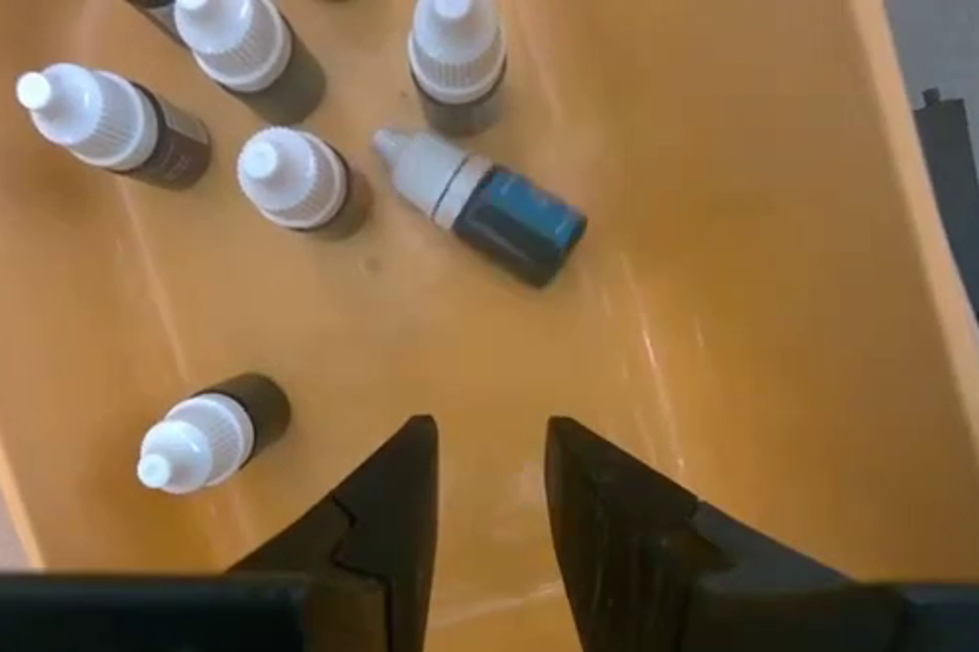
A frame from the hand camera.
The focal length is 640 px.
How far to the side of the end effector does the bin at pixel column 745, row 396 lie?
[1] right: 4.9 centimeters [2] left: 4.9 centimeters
[1] right: 4.9 centimeters

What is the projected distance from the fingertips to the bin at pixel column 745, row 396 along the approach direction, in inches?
0.5 inches

